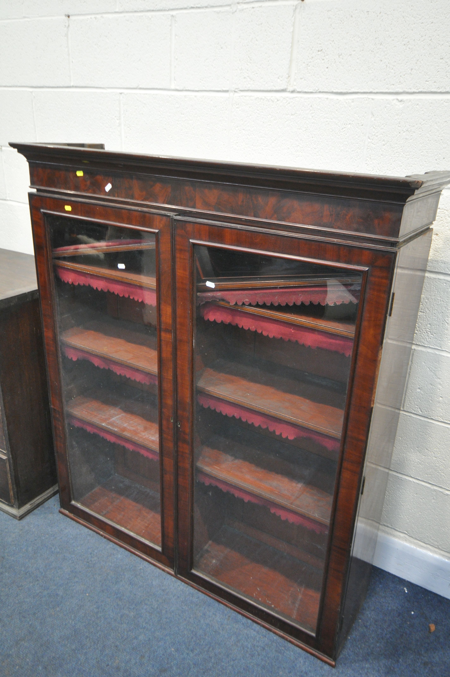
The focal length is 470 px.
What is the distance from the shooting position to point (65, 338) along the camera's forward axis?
1623 mm

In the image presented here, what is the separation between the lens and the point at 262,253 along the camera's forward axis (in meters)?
1.12

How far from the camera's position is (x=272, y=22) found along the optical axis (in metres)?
1.42

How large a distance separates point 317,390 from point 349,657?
0.85 m

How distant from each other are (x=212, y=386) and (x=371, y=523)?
2.15 feet

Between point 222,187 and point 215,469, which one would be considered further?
point 215,469

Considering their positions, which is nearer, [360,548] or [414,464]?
[360,548]

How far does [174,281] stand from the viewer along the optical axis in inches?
50.0

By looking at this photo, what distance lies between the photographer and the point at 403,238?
3.27ft

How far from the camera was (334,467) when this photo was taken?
4.10 ft

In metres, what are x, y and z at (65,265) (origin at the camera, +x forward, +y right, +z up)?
(1.52, -0.51, 0.24)

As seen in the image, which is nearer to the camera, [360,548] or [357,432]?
[357,432]

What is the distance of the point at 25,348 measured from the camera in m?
1.76

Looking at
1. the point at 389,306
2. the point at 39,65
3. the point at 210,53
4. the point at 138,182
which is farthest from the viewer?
the point at 39,65

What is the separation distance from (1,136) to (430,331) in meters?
2.02

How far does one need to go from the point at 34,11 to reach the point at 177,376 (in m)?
1.63

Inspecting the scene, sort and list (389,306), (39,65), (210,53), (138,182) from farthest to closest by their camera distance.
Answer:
(39,65) > (210,53) > (138,182) > (389,306)

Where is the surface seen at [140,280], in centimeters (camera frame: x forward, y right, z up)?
(140, -25, 17)

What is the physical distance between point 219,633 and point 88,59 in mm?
2086

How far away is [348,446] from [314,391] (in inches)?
7.1

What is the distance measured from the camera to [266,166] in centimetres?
101

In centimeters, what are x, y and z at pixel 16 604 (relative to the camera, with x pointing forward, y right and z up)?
(154, -68, -87)

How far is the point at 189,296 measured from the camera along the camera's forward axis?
1.27 meters
